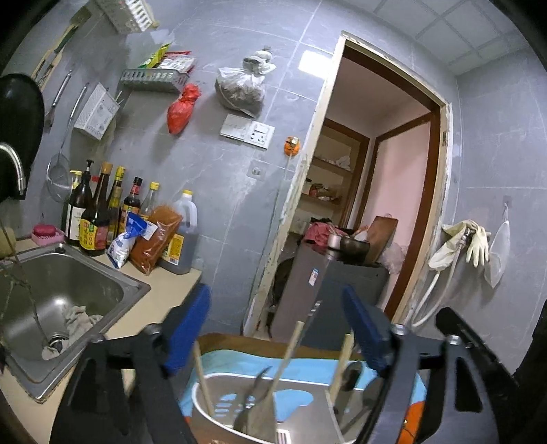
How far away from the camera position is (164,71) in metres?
0.509

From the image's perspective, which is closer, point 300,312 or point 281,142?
point 281,142

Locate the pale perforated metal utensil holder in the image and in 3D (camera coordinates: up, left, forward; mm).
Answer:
(218,405), at (-170, 52, 136)

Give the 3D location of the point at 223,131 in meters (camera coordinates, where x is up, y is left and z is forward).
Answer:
(0.310, 0.171, 0.661)

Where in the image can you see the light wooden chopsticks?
[288, 353]

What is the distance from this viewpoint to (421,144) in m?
1.209

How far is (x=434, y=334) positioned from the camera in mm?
687

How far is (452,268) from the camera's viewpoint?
2.168 ft

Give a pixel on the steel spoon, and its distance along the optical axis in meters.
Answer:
[352, 376], 0.153 meters

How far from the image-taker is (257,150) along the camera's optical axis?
68.8 cm

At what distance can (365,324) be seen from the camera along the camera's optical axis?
8.0 cm

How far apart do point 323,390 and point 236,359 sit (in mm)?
192

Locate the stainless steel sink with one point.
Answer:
(76,284)

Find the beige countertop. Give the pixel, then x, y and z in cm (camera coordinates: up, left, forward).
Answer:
[159,291], at (-17.0, 28.3, 44.9)

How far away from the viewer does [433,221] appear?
817 millimetres

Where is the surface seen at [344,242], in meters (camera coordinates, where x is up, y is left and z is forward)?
(-0.138, -0.475, 1.366)

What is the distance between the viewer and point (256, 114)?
2.175 feet

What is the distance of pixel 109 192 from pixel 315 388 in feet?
2.583

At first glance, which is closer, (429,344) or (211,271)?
(429,344)

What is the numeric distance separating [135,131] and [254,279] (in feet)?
2.371

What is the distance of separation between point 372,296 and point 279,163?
41.68 inches

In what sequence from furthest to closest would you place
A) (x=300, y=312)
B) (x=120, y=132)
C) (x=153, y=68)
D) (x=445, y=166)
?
1. (x=300, y=312)
2. (x=445, y=166)
3. (x=120, y=132)
4. (x=153, y=68)

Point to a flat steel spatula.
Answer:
(255,422)
